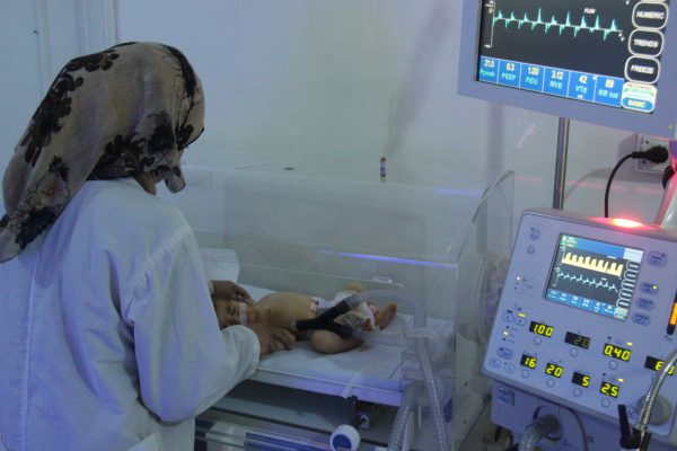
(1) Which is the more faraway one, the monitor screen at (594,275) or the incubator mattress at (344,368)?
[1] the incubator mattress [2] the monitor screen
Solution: 1
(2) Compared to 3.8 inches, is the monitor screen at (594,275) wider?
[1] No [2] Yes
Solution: 2
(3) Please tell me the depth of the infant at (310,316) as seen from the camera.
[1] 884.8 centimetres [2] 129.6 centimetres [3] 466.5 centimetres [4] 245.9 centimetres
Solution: 4
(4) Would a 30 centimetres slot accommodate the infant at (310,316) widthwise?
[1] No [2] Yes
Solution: 2
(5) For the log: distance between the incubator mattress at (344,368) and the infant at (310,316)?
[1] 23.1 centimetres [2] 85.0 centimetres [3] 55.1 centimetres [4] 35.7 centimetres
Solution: 1
